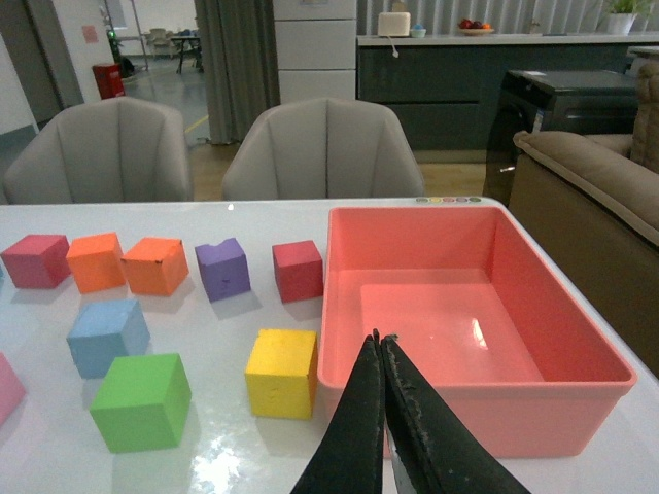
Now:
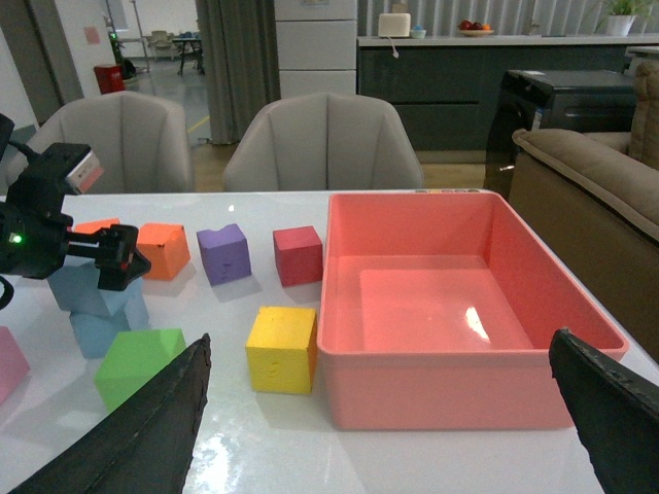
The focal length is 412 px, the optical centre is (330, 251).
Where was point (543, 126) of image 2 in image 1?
[544, 128]
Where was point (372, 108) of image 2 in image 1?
[372, 114]
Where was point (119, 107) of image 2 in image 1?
[117, 114]
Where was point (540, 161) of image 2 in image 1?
[541, 163]
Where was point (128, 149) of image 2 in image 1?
[126, 156]
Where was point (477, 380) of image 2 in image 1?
[481, 411]
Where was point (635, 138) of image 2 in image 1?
[637, 140]
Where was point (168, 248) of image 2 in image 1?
[166, 264]
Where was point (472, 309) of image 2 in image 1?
[474, 327]
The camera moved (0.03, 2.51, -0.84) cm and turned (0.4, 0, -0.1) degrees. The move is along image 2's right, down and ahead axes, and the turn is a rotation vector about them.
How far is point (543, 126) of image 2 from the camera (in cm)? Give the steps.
In image 1: (544, 128)
Lens distortion: small
Without the rotation = (544, 128) rotated by (-0.4, 0, 0.1) degrees = (544, 131)
Disparity in y = 131 - 126 = 5 px, too small to triangulate
Depth: about 175.5 cm
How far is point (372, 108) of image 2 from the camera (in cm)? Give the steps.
In image 1: (372, 114)
Lens distortion: small
Without the rotation = (372, 114) rotated by (-0.4, 0, 0.1) degrees = (372, 117)
Disparity in y = 117 - 108 = 9 px, too small to triangulate
Depth: about 101.5 cm
